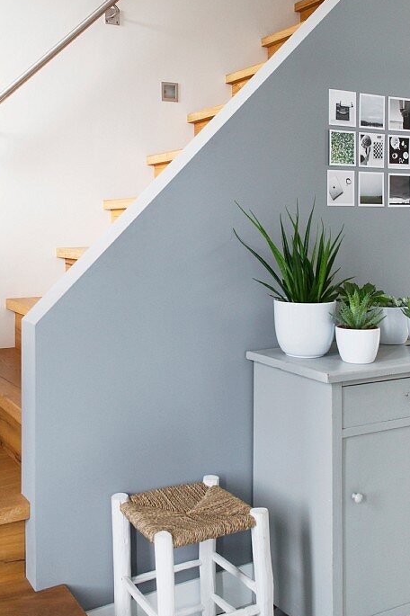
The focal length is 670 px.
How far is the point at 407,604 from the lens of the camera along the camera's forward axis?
6.40 feet

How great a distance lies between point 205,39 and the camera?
2979 mm

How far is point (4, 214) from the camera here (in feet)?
8.52

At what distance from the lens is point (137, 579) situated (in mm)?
1806

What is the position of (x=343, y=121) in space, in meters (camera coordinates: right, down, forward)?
(0.44, -0.60, 2.13)

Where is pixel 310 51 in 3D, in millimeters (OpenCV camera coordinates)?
(326, -787, 2012)

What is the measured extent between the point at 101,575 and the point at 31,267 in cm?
130

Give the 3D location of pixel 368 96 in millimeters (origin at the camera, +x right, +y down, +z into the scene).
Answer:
(535, -694, 2175)

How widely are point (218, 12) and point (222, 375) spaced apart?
1868mm

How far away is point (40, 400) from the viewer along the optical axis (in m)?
1.67

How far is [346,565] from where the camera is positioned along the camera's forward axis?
1.81 metres

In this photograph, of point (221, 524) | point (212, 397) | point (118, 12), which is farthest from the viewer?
point (118, 12)

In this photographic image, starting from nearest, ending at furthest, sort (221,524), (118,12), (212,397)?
(221,524) < (212,397) < (118,12)

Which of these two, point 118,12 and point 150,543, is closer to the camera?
point 150,543

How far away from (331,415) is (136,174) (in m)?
1.56

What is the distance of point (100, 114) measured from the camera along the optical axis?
275cm

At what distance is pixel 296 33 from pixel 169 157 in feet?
2.56

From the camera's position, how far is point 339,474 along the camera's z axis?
177 cm

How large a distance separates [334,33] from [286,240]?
2.22ft

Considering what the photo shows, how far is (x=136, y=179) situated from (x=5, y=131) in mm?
604

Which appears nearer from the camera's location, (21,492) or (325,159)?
(21,492)

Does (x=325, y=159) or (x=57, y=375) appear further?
(x=325, y=159)

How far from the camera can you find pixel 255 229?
1.99 metres
